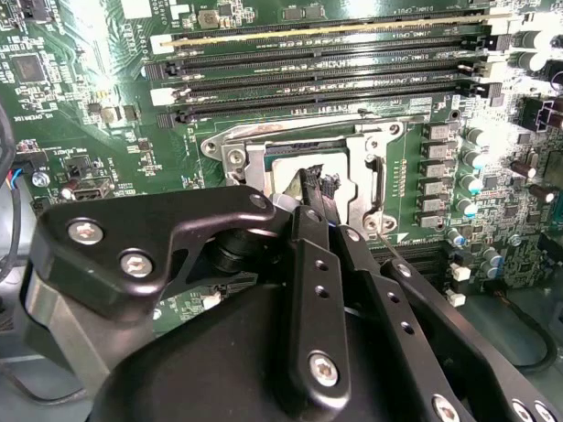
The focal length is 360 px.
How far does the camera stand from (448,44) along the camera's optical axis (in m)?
0.17

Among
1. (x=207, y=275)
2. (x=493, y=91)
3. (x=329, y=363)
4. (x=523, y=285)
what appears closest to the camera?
(x=329, y=363)

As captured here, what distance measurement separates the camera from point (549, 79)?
0.18 m

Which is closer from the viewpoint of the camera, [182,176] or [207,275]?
[207,275]

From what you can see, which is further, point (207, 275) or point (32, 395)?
point (32, 395)

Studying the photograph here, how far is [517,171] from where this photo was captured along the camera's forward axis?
197 millimetres

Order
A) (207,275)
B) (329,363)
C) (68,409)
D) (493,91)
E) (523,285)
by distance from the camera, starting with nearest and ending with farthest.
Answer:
(329,363) → (207,275) → (493,91) → (68,409) → (523,285)

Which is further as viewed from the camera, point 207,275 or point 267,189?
point 267,189

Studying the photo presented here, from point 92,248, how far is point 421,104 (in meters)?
0.16

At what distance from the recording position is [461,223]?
0.21m

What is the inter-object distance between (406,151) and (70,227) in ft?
0.54

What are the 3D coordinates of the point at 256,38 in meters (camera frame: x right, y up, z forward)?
(-0.011, 0.077, 0.160)

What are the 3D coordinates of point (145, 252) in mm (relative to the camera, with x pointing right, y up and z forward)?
(-29, -9, 77)

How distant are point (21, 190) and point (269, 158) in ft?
0.46

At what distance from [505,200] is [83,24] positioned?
0.23 metres

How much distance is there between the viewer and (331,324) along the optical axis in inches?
3.03

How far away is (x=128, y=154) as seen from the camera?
18.0 centimetres

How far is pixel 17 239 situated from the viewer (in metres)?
0.16

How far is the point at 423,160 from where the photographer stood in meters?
0.19

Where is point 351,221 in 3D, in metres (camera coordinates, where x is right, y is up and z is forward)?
(0.038, -0.005, 0.197)

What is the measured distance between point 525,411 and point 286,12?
16.1 cm

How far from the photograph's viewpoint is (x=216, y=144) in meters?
0.18

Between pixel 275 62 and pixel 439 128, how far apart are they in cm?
8.7
